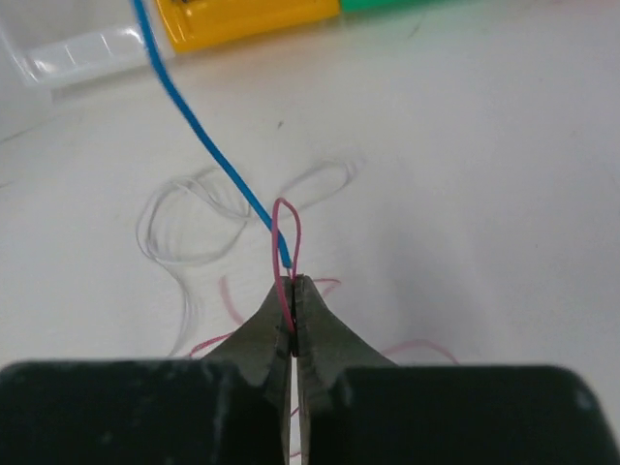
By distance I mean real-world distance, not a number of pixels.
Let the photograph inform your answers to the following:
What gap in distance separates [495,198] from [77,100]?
0.324 m

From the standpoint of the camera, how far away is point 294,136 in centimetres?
29.3

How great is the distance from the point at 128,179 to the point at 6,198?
10.4 centimetres

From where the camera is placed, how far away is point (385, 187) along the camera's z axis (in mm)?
272

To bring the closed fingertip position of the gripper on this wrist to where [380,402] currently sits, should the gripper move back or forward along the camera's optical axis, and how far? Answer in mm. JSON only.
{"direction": "back", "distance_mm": 118}

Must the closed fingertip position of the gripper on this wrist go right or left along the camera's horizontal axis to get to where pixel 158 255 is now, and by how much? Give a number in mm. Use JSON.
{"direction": "left", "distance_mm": 98}

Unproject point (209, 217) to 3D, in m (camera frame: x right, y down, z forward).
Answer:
(-0.069, -0.010, 0.285)

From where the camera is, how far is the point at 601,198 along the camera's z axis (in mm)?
250

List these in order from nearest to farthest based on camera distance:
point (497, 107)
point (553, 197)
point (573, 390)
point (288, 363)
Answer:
point (573, 390) → point (288, 363) → point (553, 197) → point (497, 107)

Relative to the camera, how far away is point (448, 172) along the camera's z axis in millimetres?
268

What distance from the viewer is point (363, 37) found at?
307mm

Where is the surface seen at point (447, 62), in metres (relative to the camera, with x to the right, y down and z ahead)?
(0.094, -0.117, 0.291)

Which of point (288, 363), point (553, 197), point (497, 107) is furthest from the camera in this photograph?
point (497, 107)

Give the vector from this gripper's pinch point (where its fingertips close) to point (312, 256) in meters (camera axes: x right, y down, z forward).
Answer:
(0.007, -0.004, 0.118)

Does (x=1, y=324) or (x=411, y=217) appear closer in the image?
(x=411, y=217)

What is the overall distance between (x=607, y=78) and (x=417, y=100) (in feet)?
0.388

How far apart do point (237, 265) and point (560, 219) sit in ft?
0.652

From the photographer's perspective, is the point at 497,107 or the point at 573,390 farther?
the point at 497,107

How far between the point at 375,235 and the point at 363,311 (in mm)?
48

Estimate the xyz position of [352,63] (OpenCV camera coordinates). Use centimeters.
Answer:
(3.0, -12.2, 30.2)

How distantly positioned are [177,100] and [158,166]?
55mm

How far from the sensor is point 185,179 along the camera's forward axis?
29.7 centimetres

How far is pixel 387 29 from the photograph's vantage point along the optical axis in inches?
12.01

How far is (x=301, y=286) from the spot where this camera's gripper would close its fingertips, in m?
0.016

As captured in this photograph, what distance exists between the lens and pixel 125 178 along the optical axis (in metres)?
0.305

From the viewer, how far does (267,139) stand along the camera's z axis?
0.295 m

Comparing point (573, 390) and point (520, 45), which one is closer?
point (573, 390)
